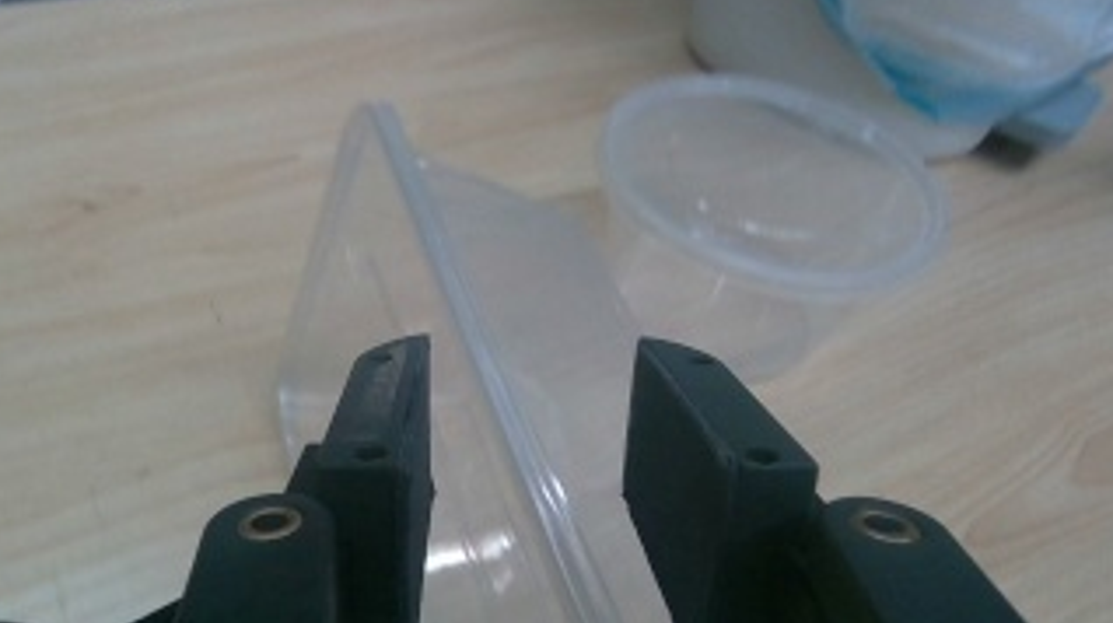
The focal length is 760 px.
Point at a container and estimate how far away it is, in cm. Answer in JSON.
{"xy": [778, 211], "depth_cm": 29.2}
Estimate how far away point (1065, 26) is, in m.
0.32
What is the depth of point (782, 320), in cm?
30.4
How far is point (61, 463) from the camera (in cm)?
24.0
